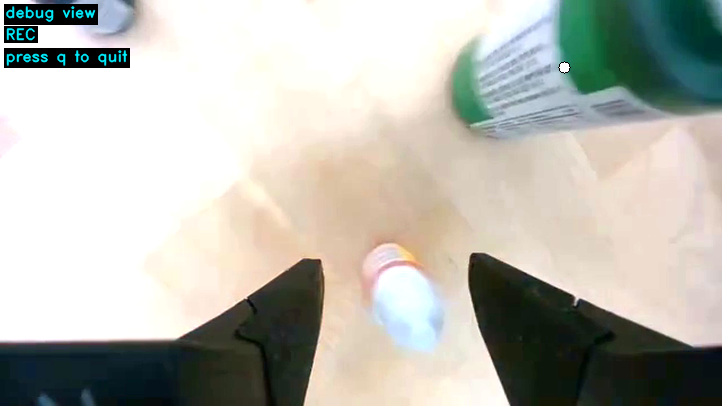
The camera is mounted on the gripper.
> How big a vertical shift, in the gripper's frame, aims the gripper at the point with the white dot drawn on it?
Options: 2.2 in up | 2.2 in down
2.2 in up
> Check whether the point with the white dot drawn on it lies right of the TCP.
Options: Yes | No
Yes
